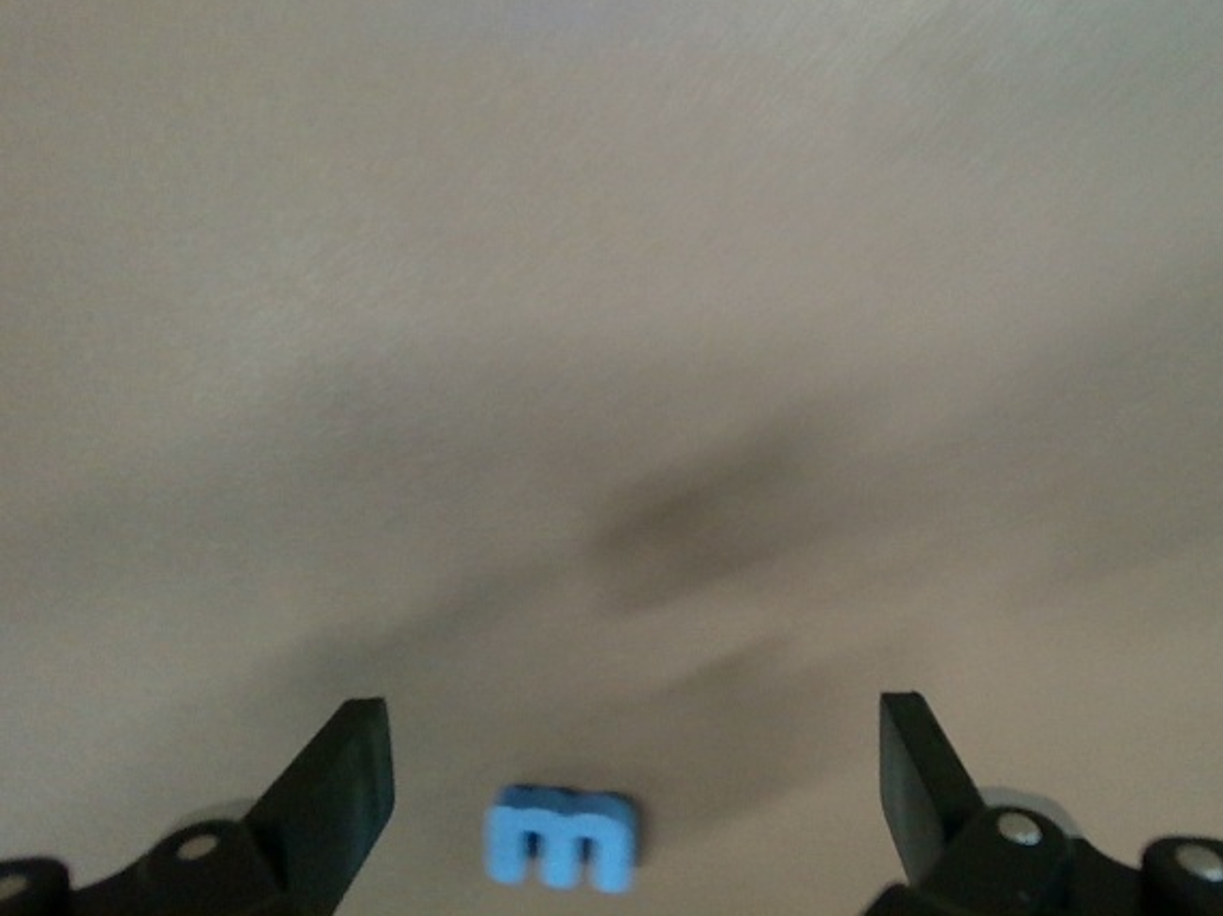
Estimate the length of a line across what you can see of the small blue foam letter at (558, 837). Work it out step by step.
Physical span: about 3.9 cm
Opposite edges: (486, 832), (638, 844)
Apparent span = sqrt((638 - 486)^2 + (844 - 832)^2) = 152 px
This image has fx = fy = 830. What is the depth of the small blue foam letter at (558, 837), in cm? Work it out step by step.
Depth = focal length * physical span / apparent span = 830 * 3.9 / 152 = 21.3 cm
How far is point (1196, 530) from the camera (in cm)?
19.2
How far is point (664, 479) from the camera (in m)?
0.195
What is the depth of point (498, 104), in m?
0.177
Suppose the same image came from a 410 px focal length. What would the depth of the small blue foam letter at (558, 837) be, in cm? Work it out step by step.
Depth = focal length * physical span / apparent span = 410 * 3.9 / 152 = 10.5 cm
